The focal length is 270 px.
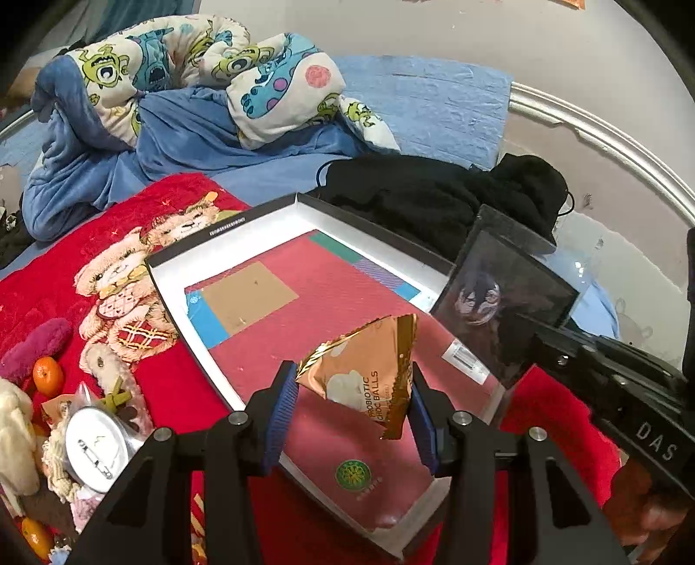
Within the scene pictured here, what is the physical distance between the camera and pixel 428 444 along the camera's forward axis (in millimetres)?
73

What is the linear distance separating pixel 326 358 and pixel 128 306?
24.6cm

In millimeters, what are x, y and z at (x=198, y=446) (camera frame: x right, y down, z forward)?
(-48, 47, 65)

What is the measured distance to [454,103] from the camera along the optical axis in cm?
57.7

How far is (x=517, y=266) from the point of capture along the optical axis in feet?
0.38

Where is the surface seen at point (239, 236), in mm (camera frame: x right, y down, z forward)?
(-123, -69, 279)

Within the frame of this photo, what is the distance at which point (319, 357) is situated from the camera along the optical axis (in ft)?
0.37

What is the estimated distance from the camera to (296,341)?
0.653 ft

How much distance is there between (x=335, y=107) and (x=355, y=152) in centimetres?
16.9

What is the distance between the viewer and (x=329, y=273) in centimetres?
25.9

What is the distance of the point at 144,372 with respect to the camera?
0.532 ft

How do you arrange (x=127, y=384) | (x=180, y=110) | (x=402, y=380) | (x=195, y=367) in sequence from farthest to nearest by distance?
(x=180, y=110) > (x=195, y=367) > (x=127, y=384) > (x=402, y=380)

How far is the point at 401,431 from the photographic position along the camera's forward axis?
0.10 meters

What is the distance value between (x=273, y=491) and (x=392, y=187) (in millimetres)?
374

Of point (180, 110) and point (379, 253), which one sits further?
point (180, 110)

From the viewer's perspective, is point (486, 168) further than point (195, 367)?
Yes

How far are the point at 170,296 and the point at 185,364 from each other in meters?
0.07
